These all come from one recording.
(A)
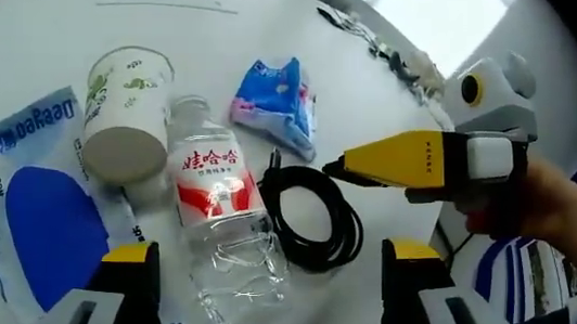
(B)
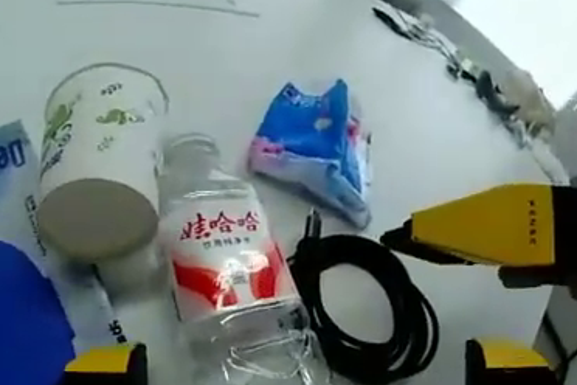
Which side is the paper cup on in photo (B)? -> Left
